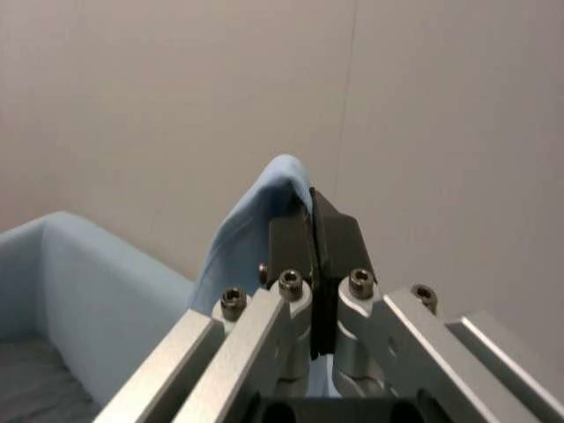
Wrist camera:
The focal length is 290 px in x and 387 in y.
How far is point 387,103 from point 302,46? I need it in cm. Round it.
23 cm
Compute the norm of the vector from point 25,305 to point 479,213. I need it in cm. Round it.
154 cm
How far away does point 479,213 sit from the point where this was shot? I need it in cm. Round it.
50 cm
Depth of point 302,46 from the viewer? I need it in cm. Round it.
68 cm
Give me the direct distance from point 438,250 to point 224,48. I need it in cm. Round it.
67 cm
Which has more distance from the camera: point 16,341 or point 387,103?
point 16,341
